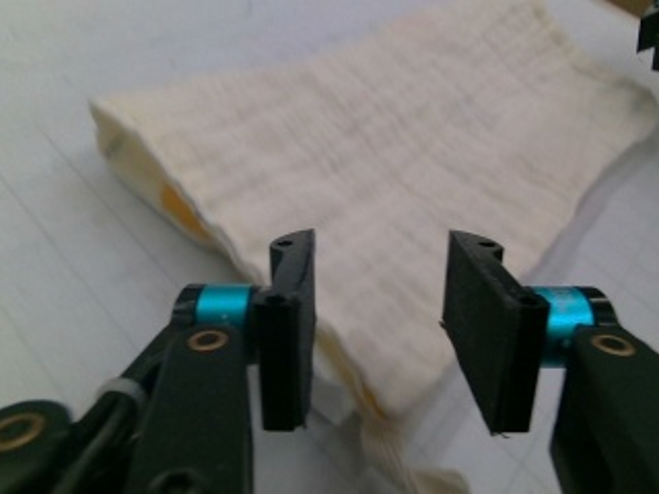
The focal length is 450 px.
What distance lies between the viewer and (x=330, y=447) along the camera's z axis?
119 mm

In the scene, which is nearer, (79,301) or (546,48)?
(79,301)

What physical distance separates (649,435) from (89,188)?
0.16 m

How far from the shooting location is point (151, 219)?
0.15 m

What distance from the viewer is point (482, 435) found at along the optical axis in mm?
131

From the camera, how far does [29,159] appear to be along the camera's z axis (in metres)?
0.15

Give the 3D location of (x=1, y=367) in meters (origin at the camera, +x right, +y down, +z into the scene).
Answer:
(-0.082, 0.030, 0.112)

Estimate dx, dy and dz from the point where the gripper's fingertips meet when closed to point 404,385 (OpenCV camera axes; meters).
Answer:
(0.010, 0.036, 0.022)

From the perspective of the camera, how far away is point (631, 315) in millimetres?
175

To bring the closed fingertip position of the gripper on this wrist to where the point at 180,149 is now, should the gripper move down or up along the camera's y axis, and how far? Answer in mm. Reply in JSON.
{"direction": "up", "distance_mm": 42}

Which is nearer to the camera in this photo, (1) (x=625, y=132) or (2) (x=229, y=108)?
(2) (x=229, y=108)

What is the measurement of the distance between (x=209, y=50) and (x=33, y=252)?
13.0 cm

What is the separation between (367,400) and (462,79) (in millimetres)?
204

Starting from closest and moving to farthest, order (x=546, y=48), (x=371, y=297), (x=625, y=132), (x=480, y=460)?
(x=480, y=460) → (x=371, y=297) → (x=625, y=132) → (x=546, y=48)

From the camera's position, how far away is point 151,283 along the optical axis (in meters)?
0.14

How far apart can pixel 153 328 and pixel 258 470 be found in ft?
0.16

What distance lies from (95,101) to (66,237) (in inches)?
2.07

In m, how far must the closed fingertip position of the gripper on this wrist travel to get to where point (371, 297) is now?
0.04

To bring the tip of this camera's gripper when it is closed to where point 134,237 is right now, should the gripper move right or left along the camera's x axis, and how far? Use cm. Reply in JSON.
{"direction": "left", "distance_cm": 7.4}

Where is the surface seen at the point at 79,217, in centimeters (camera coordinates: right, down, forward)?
(-8.0, -1.0, 14.3)

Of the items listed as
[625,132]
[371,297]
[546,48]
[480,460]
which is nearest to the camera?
[480,460]

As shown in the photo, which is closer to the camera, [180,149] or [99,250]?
[99,250]

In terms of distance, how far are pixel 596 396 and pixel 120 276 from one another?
0.406ft

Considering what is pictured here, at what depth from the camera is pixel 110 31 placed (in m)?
0.20

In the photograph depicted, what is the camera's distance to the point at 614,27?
0.39m

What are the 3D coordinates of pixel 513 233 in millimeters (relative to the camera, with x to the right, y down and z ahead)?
(78, -6, 188)

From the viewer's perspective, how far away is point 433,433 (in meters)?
0.13
